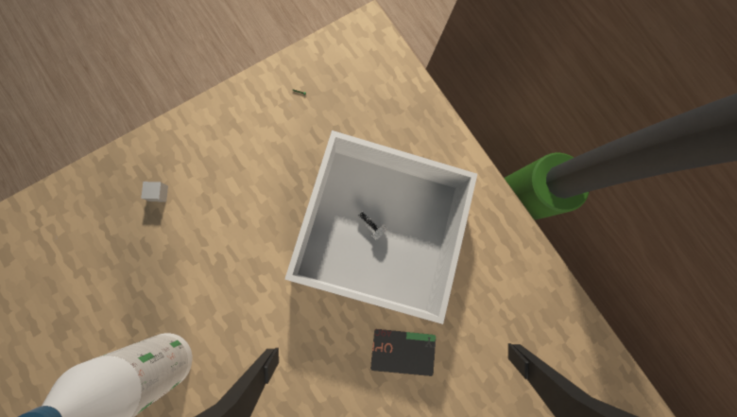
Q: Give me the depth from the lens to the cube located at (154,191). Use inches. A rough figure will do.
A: 20 inches.
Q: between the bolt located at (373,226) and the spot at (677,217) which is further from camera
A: The spot at (677,217).
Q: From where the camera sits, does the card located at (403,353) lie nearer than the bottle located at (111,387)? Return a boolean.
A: False
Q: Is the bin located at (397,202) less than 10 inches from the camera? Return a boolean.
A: False
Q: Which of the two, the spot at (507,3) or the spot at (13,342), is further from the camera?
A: The spot at (507,3).
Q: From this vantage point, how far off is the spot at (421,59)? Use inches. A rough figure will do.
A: 63 inches.
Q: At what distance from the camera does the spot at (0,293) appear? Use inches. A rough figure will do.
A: 19 inches.
